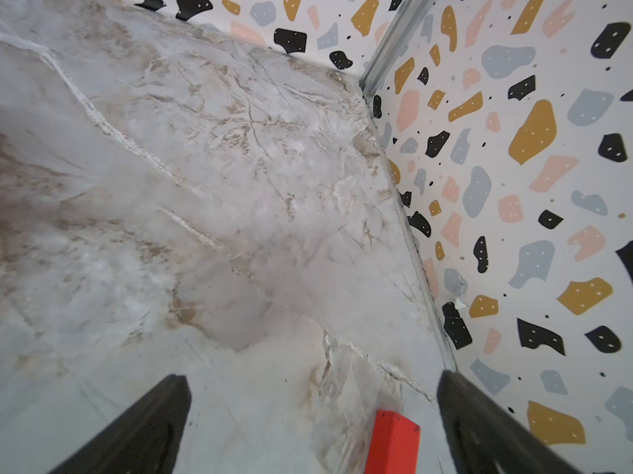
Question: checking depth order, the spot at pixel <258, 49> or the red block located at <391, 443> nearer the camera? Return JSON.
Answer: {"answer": "red block located at <391, 443>"}

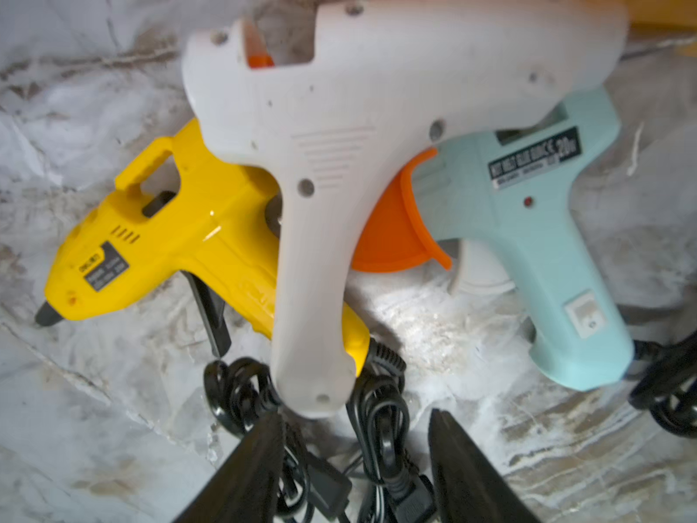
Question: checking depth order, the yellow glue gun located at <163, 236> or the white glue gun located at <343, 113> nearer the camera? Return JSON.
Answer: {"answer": "white glue gun"}

